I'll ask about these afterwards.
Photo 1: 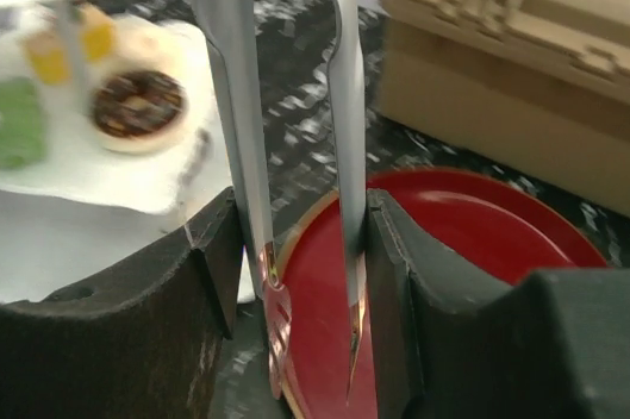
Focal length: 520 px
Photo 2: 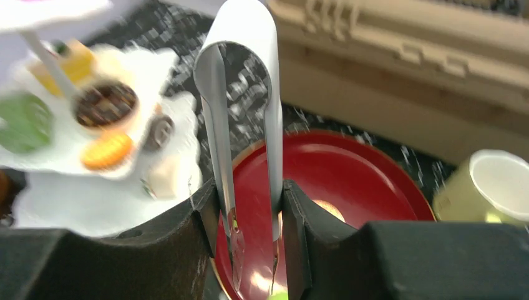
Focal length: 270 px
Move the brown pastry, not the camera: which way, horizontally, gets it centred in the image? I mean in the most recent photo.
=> right
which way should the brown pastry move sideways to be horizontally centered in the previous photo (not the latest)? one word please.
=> right
